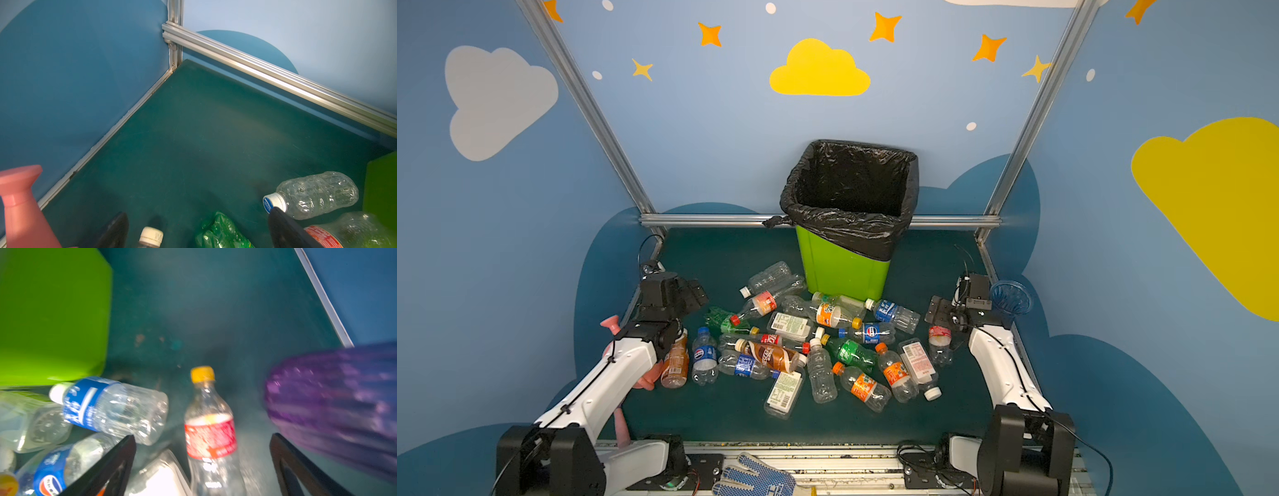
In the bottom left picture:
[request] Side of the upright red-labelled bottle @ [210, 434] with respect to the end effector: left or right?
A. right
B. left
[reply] A
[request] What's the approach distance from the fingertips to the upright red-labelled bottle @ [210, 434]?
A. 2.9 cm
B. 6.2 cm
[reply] A
